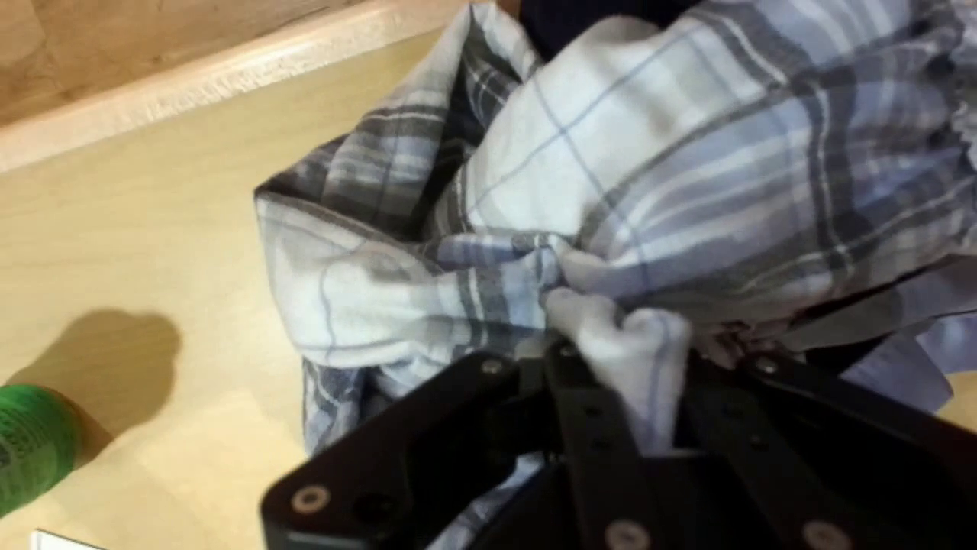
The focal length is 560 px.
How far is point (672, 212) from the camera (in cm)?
14.3
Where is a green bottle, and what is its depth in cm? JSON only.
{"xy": [35, 447], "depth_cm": 30.8}
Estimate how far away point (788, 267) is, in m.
0.15
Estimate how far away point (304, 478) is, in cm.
8.9
